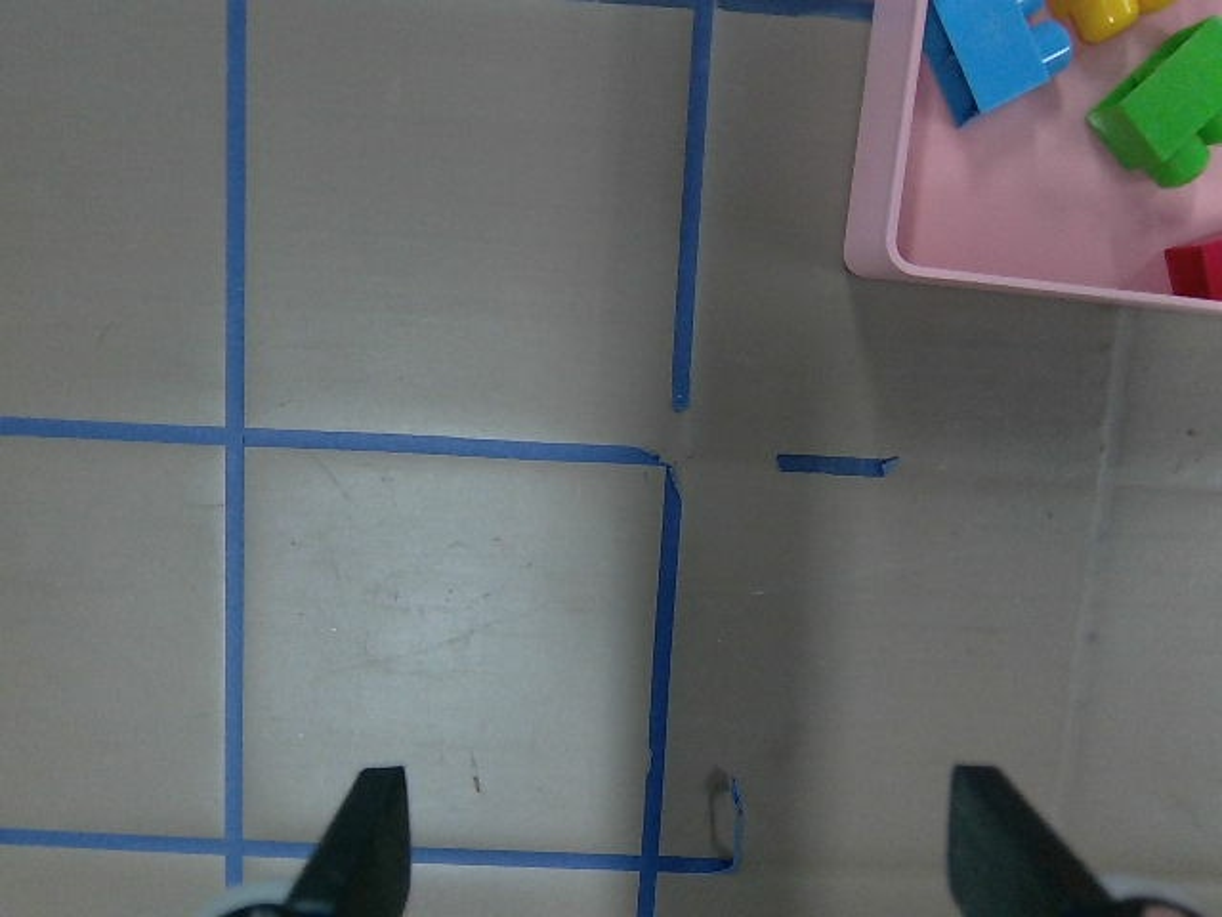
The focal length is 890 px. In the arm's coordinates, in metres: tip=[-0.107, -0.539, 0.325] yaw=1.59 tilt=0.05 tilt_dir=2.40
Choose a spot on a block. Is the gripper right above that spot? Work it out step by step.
Block: at (986, 56)
Where the gripper would land: (624, 519)
Offset right in the image ≈ 0.180 m
Offset up in the image ≈ 0.229 m
Image right, in the arm's axes = (cos(yaw), sin(yaw)) = (cos(1.59), sin(1.59)) = (-0.019, 1.000)
Image up, in the arm's axes = (-sin(yaw), cos(yaw)) = (-1.000, -0.019)
Move = offset right × image right + offset up × image up = 0.180 × (-0.019, 1.000) + 0.229 × (-1.000, -0.019) = (-0.232, 0.176) m
Target = tip + move = (-0.107, -0.539) + (-0.232, 0.176) = (-0.339, -0.363) m
Length of the move = √((-0.232)² + 0.176²) = 0.291 m
Lined up (within 0.02 m)? 0.291 ≥ 0.02, so no
